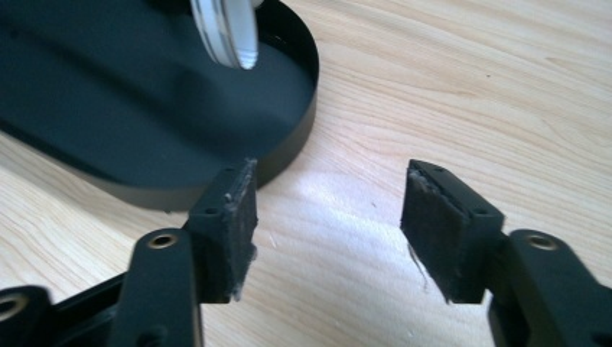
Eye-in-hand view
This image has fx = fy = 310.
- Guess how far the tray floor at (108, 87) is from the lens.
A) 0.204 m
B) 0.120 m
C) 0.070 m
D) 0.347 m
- A
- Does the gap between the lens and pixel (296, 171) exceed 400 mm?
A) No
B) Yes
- A
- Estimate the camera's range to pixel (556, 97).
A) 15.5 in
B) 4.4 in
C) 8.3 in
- C
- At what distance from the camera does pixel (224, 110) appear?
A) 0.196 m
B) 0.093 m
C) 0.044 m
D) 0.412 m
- A
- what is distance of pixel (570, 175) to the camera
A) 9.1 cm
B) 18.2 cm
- B
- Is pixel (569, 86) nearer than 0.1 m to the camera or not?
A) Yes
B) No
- B
